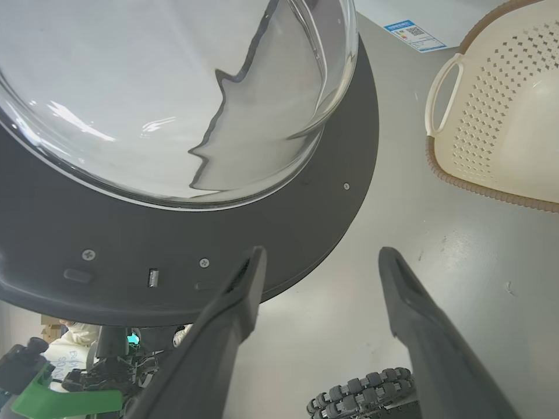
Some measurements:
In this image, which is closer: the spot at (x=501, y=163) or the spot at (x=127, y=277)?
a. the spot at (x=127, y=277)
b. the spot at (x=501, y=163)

a

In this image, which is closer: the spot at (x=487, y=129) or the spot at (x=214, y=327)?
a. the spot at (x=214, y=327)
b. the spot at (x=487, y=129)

a

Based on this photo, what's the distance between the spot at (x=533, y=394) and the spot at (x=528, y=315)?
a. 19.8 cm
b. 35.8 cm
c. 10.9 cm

c

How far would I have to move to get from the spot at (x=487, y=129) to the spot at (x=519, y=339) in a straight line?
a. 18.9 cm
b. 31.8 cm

b

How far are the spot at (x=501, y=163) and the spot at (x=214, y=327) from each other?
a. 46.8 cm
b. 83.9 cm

a

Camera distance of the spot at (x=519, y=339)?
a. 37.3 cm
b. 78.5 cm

a

